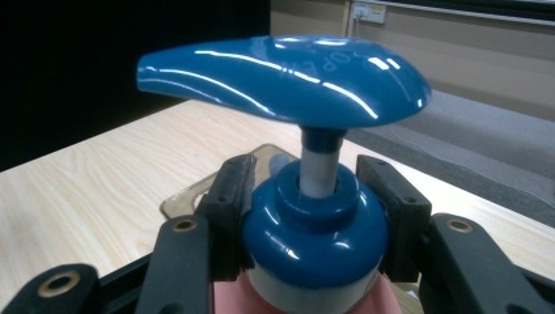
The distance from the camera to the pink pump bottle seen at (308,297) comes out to 7 centimeters.
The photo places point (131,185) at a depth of 42 centimeters.
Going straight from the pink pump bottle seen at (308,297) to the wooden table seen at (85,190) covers 44 centimeters.
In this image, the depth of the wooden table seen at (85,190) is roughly 41 centimeters.
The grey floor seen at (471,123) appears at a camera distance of 189 centimeters.
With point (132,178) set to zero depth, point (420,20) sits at 96 centimeters.
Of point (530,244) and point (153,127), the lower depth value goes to point (530,244).
